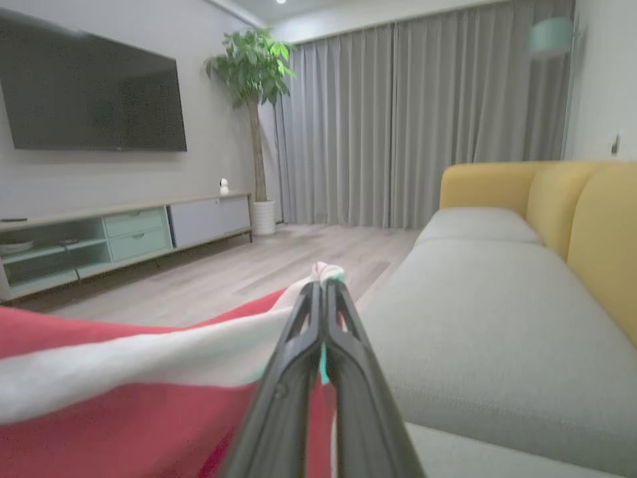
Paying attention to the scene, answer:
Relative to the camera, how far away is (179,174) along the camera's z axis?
2.846 metres

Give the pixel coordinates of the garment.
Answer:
(93, 372)

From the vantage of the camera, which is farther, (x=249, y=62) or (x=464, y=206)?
(x=249, y=62)

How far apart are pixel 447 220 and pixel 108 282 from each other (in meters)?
2.263

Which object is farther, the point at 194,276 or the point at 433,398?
the point at 194,276

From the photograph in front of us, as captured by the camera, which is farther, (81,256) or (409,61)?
(409,61)

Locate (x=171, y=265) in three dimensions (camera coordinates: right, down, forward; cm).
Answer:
(-115.5, 20.8, 256.6)

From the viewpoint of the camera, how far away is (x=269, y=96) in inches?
127.38

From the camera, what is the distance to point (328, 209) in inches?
159.73

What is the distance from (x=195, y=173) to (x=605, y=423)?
3.100 meters

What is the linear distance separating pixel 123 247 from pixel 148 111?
42.03 inches

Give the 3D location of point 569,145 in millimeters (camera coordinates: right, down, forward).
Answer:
(2062, -767, 2687)

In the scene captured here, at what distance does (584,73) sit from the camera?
237.1cm

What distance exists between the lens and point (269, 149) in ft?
13.096

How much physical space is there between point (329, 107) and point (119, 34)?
211.6cm

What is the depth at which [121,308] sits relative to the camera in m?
1.753

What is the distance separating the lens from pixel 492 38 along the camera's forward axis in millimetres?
3047

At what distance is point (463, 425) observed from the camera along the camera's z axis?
1.510 feet
